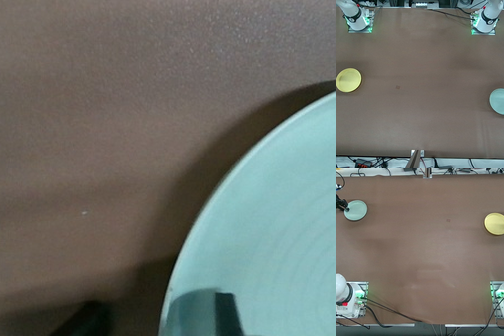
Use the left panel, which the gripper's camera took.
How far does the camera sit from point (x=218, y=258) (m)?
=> 0.148 meters
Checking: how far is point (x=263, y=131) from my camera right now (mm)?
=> 151 millimeters
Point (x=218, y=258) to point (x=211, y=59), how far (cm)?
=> 6.8 centimeters
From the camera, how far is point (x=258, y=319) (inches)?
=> 6.3 inches
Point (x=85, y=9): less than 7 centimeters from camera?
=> No
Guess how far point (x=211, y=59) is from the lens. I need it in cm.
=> 14.1 centimeters
